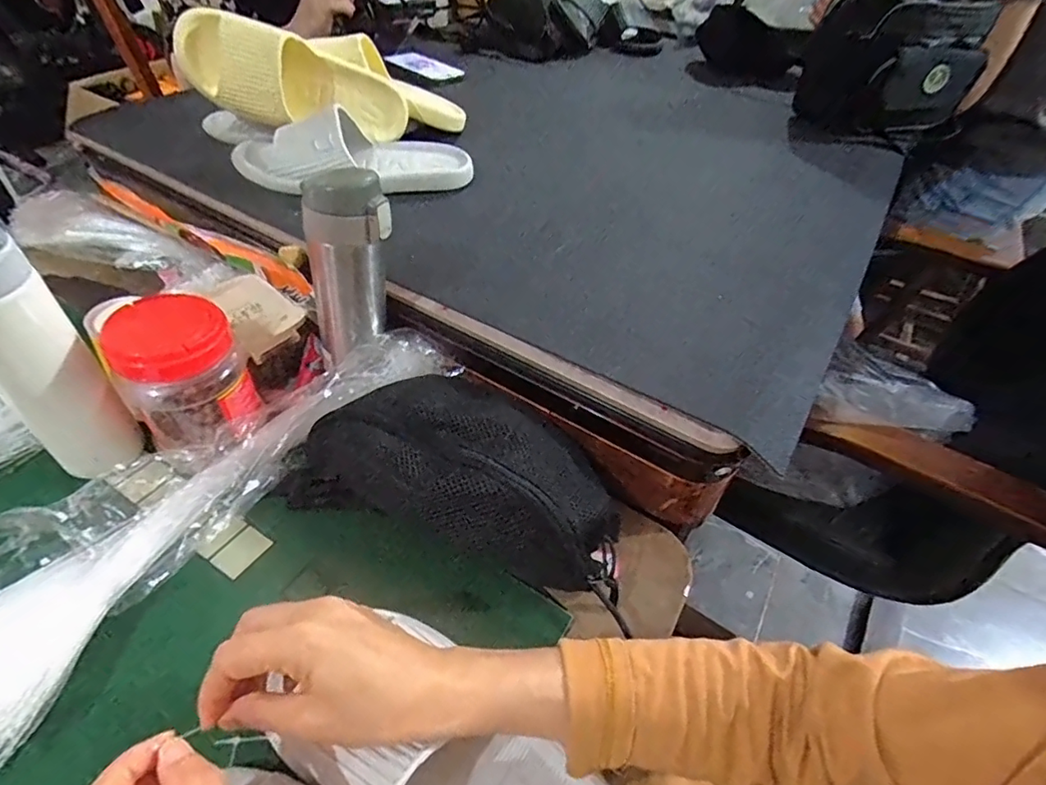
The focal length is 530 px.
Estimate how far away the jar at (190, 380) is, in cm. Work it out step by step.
Edge pixels: (148, 297), (207, 442)
Physical size across the line of sight ≈ 12.9 cm
Size in the image = √((207 - 148)² + (442 - 297)²) = 157 px
Distance from the camera = focal length · physical size / size in the image = 530 · 12.9 / 157 = 43.5 cm
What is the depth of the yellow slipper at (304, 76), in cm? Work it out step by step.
Edge pixels: (172, 44), (407, 123)
Physical size across the line of sight ≈ 30.3 cm
Size in the image = √((407 - 172)² + (123 - 44)²) = 248 px
Distance from the camera = focal length · physical size / size in the image = 530 · 30.3 / 248 = 64.8 cm
